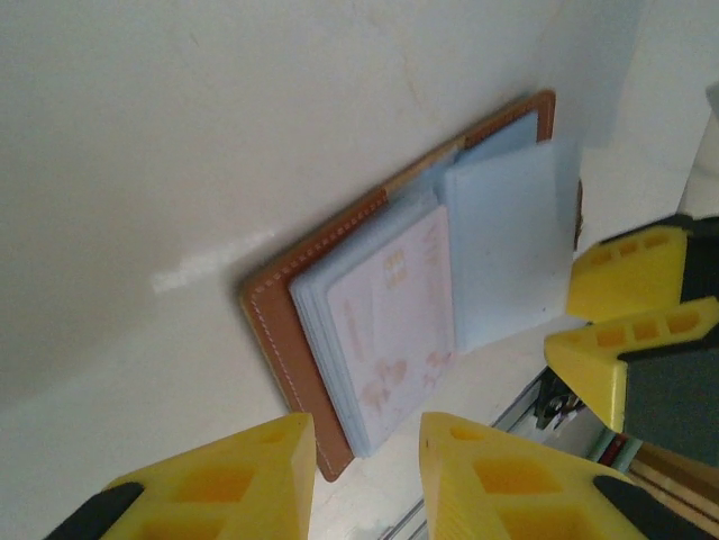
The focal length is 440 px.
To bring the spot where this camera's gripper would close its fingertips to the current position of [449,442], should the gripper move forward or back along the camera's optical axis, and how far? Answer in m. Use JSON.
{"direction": "back", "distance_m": 0.019}

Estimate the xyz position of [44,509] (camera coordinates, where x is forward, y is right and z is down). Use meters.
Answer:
(0.102, -0.073, 0.056)

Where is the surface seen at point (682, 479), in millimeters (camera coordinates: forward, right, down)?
(791, 583, 380)

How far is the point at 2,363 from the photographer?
0.280 feet

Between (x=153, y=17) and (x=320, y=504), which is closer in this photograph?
(x=153, y=17)

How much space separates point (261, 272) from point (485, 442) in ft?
0.239

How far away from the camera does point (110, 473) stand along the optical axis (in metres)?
0.111

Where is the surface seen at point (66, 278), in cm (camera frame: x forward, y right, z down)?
(8.8, -5.9, 0.2)

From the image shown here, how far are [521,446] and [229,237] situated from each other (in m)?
0.080

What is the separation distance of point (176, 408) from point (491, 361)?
0.673 feet

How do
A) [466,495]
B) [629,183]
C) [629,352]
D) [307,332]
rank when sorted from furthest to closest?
1. [629,183]
2. [629,352]
3. [307,332]
4. [466,495]

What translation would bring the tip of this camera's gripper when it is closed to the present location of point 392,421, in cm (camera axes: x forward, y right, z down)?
(9.0, 1.2, 2.8)

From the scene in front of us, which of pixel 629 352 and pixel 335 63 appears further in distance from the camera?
pixel 629 352

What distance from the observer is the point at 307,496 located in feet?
0.277

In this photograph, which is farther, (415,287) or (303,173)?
(415,287)

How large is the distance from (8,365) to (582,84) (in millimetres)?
258

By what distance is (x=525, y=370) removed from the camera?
33.1cm

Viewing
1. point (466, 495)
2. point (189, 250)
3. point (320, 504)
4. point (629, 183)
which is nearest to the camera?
point (466, 495)

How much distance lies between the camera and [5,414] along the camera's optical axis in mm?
89

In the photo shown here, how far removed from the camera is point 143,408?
0.111 m

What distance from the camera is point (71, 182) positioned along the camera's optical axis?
0.272 ft

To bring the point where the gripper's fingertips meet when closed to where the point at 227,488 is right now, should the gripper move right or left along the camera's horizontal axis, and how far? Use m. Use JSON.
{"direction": "left", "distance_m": 0.023}

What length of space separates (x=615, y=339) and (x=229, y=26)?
0.546ft

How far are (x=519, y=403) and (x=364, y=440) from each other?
225mm

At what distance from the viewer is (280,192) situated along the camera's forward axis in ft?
0.386

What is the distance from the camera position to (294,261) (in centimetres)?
12.6

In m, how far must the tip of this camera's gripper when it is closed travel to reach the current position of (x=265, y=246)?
0.056
